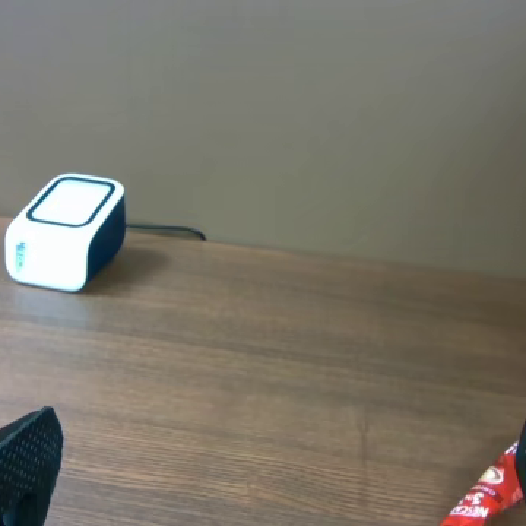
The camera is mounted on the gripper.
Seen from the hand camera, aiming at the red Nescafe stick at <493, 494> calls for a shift down.
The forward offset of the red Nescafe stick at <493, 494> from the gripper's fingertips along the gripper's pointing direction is 131 millimeters.
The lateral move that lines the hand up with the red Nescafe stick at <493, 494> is 123 millimeters to the right.
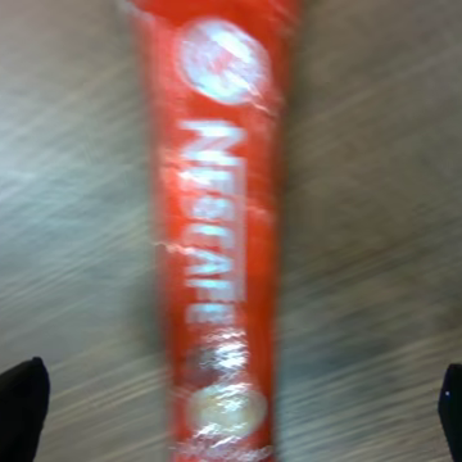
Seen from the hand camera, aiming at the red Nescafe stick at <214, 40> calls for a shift up.
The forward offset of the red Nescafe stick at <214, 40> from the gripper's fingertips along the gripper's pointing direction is 29 millimeters.
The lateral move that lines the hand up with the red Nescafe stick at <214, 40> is 6 millimeters to the left.
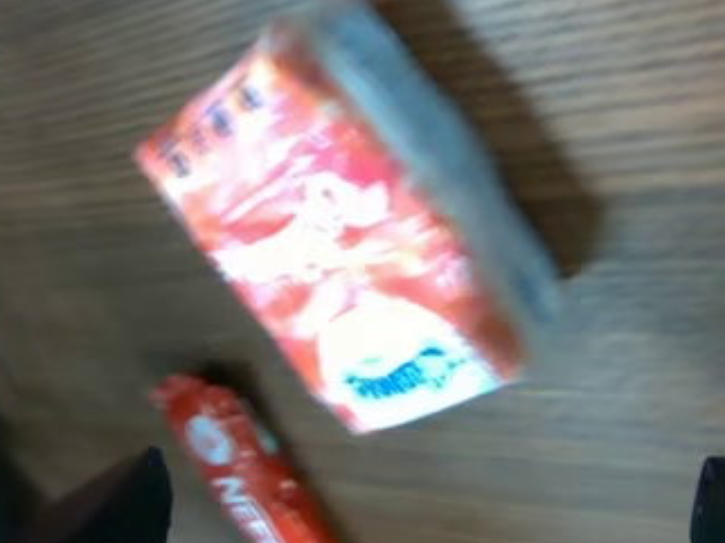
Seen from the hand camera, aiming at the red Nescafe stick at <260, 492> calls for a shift down.
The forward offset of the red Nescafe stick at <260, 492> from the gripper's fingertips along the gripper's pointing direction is 79 millimeters.
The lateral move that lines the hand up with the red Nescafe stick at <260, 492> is 47 millimeters to the left.
